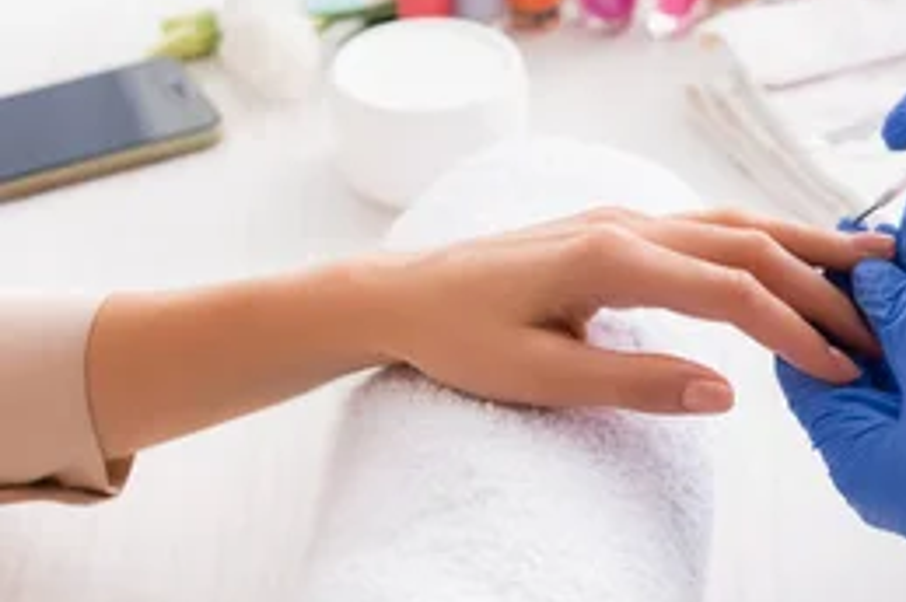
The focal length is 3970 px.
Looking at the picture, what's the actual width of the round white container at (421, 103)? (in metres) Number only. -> 0.08
